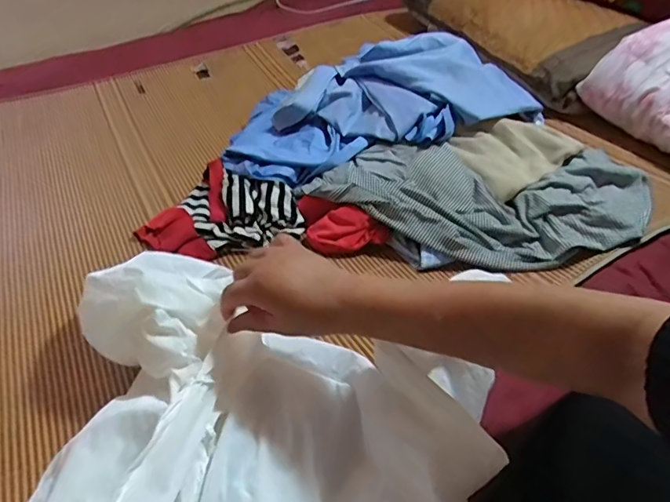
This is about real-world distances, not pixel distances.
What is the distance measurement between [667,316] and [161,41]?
48.16 inches

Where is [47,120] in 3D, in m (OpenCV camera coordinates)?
(-0.563, -0.256, 0.990)

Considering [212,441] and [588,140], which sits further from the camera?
[588,140]

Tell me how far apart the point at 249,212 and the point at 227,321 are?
23.5 cm

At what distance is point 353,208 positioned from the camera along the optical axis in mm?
679

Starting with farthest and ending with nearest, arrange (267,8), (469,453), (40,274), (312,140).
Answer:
(267,8) > (312,140) > (40,274) > (469,453)

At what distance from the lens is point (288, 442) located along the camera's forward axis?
1.503 ft

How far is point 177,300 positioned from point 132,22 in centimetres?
185.1

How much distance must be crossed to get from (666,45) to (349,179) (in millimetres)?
577

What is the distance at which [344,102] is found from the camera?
2.738ft

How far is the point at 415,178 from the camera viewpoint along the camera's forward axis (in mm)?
694

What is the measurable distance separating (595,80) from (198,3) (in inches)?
60.12

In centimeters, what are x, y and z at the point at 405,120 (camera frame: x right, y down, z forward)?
(10.7, -19.9, 77.2)

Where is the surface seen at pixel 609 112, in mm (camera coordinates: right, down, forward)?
(466, -235, 860)

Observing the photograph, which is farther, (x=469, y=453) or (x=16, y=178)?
(x=16, y=178)

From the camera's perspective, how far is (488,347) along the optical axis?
38.6cm

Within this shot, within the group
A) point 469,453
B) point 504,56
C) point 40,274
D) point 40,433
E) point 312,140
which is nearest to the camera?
point 469,453

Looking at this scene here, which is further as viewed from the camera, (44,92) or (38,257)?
(44,92)

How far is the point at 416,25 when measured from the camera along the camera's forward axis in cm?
124.9

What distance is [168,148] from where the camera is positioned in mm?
910

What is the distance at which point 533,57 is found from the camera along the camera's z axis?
96.1 centimetres

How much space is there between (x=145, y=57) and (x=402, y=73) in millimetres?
646

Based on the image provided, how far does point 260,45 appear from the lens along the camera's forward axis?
3.995 ft
